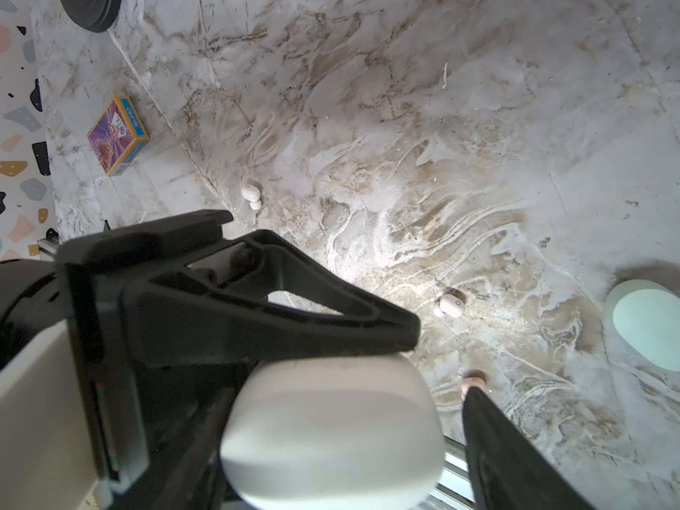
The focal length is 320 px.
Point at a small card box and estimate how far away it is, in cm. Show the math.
Pixel: (118, 135)
Edges: (97, 121), (139, 152)
Size in pixels = sqrt((139 - 97)^2 + (152 - 121)^2) = 52 px
Actual size ≈ 6.9 cm
Depth = focal length * actual size / size in pixels = 320 * 6.9 / 52 = 42.5 cm
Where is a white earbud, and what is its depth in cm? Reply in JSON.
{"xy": [450, 304], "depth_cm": 27.3}
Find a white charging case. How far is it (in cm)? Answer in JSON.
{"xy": [330, 434], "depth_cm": 7.9}
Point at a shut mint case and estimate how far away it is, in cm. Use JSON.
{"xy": [663, 329], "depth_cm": 20.5}
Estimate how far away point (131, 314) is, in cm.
8.5
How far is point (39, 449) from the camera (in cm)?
7.9
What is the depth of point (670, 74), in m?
0.198
